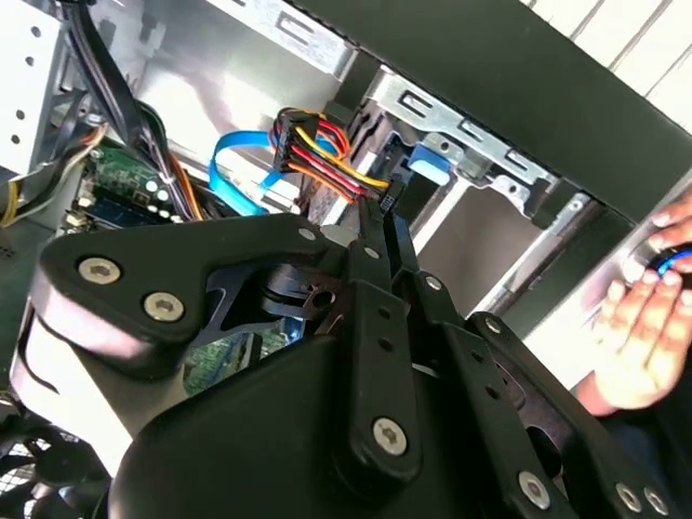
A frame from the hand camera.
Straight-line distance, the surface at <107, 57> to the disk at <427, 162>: 140 mm.
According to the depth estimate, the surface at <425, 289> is 126 mm from the camera.
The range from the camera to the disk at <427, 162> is 165 mm.
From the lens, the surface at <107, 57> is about 178 mm away.
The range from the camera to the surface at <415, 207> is 186 mm.
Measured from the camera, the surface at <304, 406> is 74 mm away.
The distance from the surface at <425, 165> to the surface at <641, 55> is 249 mm.
